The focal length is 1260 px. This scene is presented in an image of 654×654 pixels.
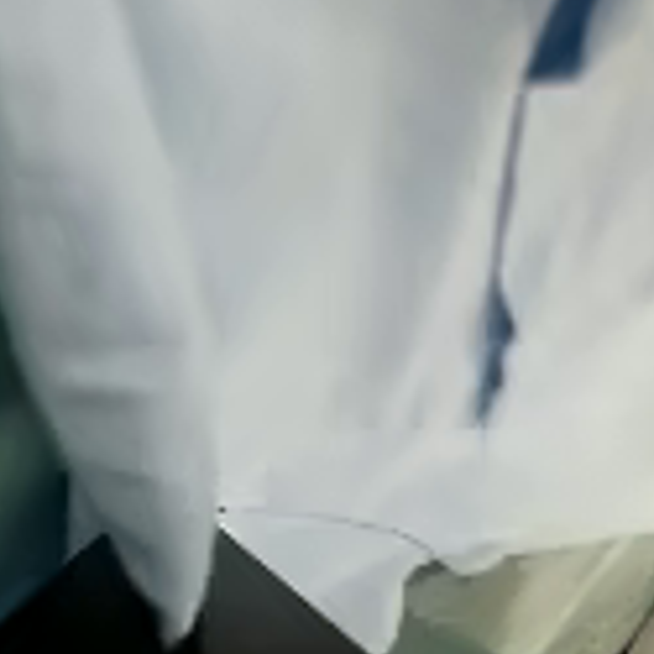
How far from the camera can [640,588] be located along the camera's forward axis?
74.1 cm

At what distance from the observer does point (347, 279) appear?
0.769ft

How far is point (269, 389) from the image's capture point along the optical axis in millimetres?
232

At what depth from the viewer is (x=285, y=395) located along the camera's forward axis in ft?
0.781

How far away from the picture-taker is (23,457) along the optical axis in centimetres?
17.9

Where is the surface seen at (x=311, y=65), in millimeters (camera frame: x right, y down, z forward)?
(-2, -39, 188)

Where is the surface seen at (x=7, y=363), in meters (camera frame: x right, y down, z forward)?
(-0.043, 0.005, 0.166)

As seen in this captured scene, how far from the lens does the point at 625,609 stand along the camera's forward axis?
736 millimetres

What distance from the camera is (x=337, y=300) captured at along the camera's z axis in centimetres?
23.5

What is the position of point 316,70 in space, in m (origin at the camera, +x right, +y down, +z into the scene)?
(-0.002, -0.038, 0.191)

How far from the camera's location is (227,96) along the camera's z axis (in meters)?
0.177

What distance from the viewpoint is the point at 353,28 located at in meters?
0.192
